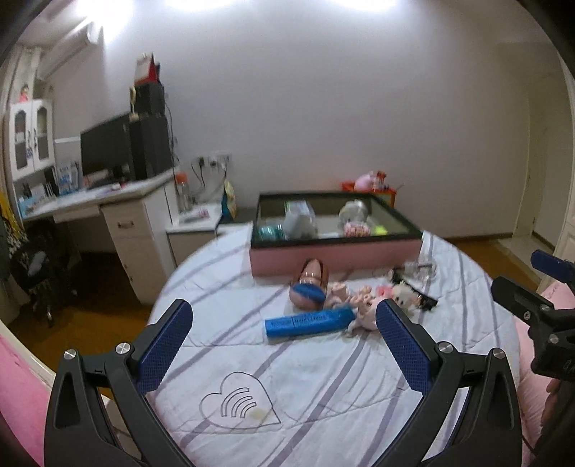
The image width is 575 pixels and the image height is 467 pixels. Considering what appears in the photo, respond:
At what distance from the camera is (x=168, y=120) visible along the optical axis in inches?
46.06

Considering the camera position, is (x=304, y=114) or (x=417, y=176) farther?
(x=417, y=176)

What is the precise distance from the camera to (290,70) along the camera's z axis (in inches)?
42.97

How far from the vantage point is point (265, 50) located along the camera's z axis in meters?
1.02

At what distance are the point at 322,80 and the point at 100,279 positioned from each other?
2225mm

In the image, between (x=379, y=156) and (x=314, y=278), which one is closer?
(x=314, y=278)

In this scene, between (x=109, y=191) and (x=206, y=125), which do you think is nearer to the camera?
(x=109, y=191)

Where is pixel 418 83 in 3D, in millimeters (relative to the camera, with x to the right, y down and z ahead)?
(1013, -1131, 1110)

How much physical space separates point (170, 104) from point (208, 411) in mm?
1563

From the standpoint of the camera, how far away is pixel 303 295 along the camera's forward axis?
0.25 m

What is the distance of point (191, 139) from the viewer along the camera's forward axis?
1254mm

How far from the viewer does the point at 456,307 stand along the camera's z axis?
22.2cm

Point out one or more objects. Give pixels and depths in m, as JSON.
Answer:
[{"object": "round tabletop", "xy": [316, 388], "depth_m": 0.161}]

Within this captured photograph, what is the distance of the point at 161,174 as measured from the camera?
1.13m

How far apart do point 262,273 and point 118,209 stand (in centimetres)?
98.3

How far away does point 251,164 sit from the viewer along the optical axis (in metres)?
1.36

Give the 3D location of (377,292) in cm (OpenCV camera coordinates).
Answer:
(11.5, 6.8, 24.4)

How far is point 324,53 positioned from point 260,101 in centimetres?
54.3
